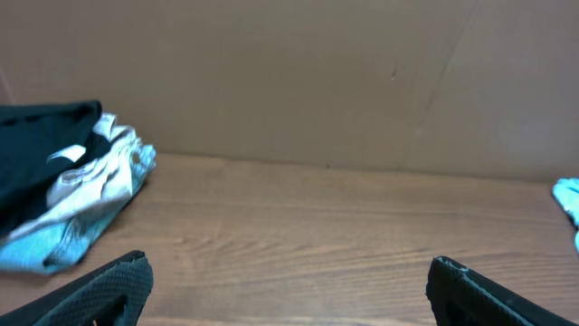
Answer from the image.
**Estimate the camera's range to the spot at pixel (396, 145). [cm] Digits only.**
65.3

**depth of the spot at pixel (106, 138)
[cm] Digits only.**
45.3

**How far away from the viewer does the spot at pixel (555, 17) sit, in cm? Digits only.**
52.6

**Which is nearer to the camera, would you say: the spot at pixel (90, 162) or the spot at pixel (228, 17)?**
spot at pixel (90, 162)

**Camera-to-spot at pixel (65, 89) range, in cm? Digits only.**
54.2

